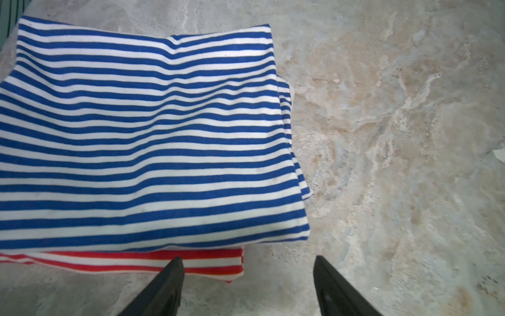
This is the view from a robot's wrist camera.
[INFO] jaw tips to the striped cloth at (x=148, y=158) forward along the gripper's pointing direction: 0.057 meters
[INFO] tool-frame planar TCP move to the striped cloth at (x=148, y=158): left by 0.074 meters / up by 0.030 meters
